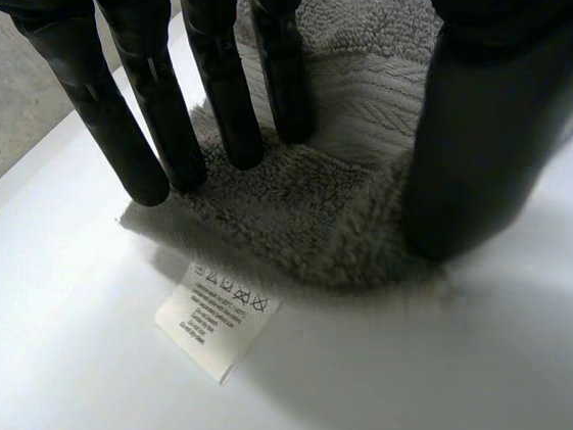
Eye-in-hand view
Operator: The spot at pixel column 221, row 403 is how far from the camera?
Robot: Its depth is about 11.8 cm.
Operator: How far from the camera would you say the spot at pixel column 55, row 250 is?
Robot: Looks like 24.8 cm.
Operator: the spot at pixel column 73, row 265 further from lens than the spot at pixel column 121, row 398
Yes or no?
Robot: Yes
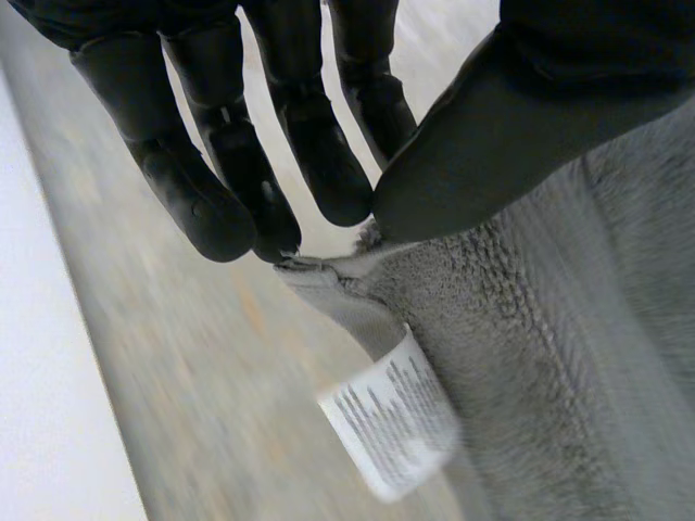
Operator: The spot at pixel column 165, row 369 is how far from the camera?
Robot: Its depth is about 59.8 cm.
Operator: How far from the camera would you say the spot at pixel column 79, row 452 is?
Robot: Looks like 52.2 cm.
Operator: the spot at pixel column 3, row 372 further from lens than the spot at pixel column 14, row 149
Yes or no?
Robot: No
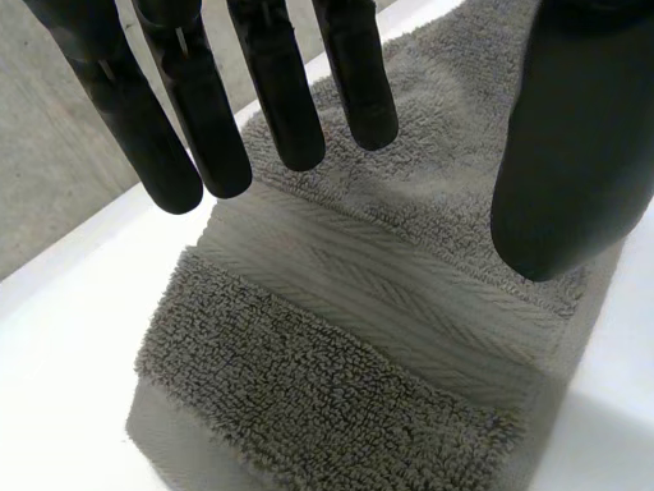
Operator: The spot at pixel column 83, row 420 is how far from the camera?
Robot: Its depth is about 24.9 cm.
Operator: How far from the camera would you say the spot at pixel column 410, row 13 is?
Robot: Looks like 77.3 cm.
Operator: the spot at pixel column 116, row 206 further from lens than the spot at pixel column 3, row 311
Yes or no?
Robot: Yes
